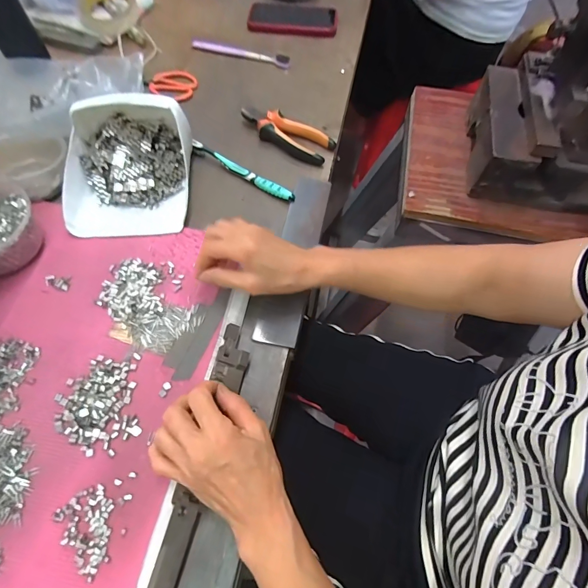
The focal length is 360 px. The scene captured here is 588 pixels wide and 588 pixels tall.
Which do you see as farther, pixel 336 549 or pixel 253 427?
pixel 336 549

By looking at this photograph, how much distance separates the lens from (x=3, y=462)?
1.082 ft

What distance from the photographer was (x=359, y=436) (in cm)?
55.6

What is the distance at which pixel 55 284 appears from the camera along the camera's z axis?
417 mm

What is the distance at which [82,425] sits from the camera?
13.62 inches

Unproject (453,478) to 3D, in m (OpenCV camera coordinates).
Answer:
(0.162, 0.187, 0.361)

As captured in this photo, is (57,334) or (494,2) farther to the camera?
(494,2)

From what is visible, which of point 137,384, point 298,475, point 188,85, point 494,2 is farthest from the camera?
point 494,2

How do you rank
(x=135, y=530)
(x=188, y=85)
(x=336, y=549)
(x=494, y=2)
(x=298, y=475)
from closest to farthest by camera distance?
(x=135, y=530) → (x=336, y=549) → (x=298, y=475) → (x=188, y=85) → (x=494, y=2)

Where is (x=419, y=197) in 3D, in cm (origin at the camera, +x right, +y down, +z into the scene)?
(19.3, -14.9, 54.5)

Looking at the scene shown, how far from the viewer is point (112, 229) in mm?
460

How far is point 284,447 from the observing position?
545mm

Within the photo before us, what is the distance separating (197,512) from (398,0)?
3.881ft

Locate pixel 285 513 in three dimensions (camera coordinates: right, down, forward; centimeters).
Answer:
(-0.7, 17.8, 28.9)

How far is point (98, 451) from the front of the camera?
0.341m

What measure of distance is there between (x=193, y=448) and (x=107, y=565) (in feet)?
0.429

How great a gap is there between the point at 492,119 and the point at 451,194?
11.4 centimetres

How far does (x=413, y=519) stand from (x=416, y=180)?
0.498 meters

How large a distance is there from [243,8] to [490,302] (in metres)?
0.732

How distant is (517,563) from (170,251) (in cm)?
43.0

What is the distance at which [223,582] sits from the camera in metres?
0.308

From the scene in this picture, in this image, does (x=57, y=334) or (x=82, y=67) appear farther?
(x=82, y=67)

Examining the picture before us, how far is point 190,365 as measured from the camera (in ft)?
1.253
